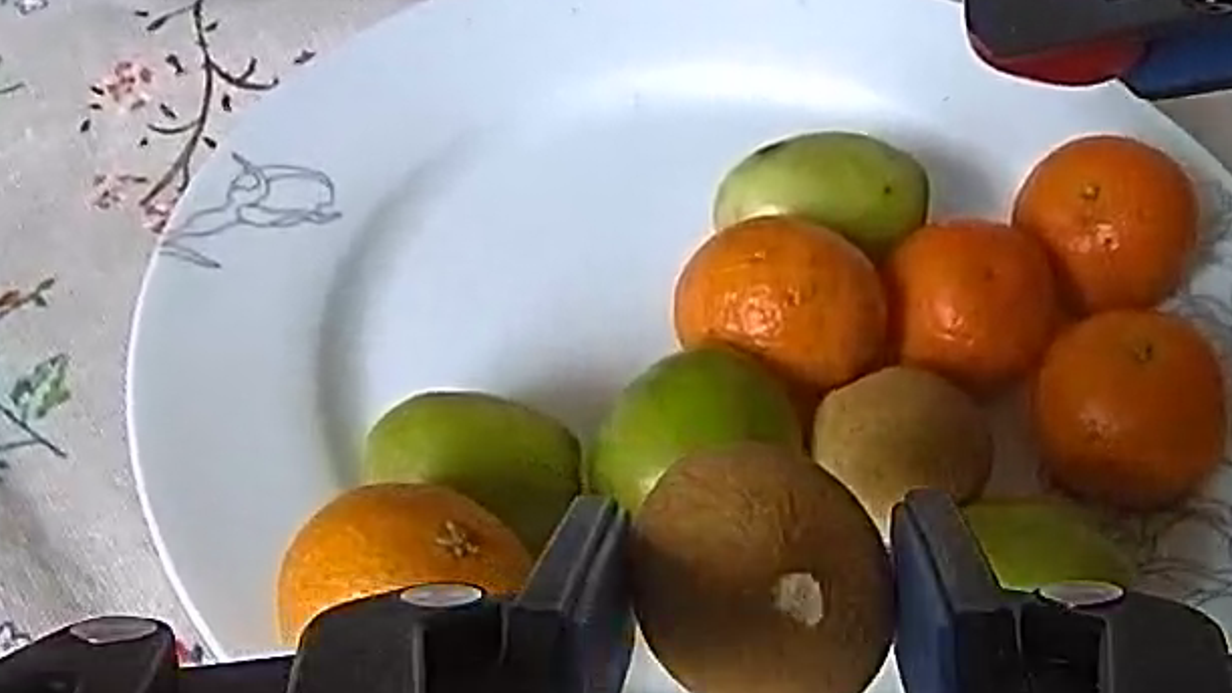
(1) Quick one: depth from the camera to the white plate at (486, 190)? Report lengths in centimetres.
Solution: 27.2 cm
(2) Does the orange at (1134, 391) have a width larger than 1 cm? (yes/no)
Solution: Yes
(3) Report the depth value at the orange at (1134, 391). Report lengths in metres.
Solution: 0.226 m
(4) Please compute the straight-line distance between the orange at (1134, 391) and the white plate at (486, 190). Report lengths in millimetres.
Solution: 121 mm
